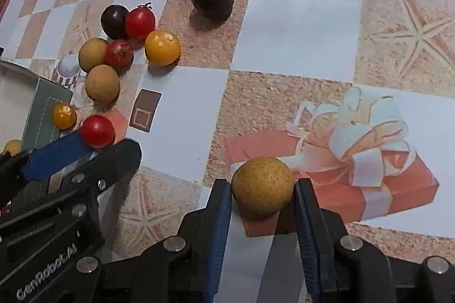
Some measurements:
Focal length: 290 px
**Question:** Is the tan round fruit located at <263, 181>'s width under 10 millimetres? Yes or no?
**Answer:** no

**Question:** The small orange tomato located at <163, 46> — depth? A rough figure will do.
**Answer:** 160 millimetres

